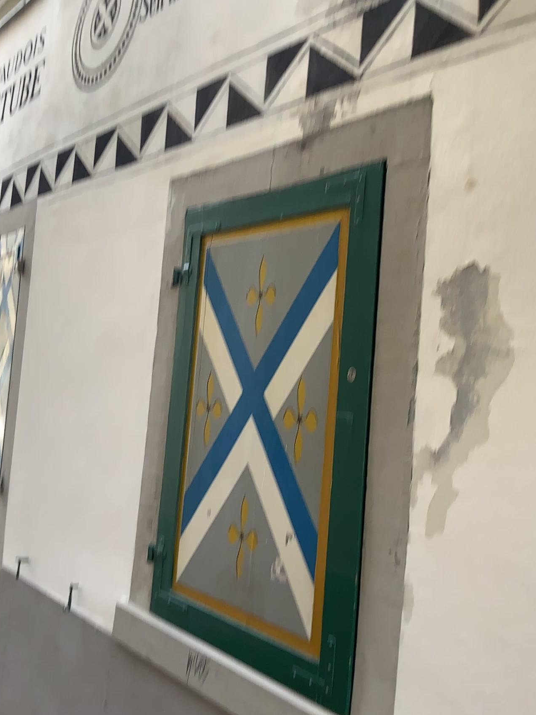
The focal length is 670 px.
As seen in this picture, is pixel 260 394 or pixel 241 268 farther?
pixel 241 268

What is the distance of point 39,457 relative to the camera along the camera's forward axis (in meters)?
3.28

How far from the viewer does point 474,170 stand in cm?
166

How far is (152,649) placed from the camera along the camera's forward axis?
2346 mm

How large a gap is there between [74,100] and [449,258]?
2609 mm

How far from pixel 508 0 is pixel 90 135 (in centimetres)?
223

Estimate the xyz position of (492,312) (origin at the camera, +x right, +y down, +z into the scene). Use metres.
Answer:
(0.53, -0.11, 1.59)

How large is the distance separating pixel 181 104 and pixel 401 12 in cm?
108

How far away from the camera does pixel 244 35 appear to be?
2434 mm

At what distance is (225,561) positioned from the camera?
2.18m

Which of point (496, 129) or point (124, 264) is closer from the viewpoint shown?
point (496, 129)

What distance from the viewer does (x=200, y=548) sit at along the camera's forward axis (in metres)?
2.29

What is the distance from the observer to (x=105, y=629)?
2.61 m

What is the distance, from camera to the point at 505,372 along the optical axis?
1.55 metres

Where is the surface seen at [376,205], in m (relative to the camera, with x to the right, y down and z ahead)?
(0.31, -0.43, 1.90)

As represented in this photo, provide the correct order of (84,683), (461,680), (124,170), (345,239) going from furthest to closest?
1. (124,170)
2. (84,683)
3. (345,239)
4. (461,680)

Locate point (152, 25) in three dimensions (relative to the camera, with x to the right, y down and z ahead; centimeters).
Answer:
(-51, -149, 298)

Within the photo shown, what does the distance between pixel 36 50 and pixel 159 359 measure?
269 centimetres

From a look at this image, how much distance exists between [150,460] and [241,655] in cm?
84

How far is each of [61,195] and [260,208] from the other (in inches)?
63.5

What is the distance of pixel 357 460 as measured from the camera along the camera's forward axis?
6.01 feet

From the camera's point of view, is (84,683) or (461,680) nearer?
(461,680)

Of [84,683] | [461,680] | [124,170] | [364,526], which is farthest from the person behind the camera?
[124,170]
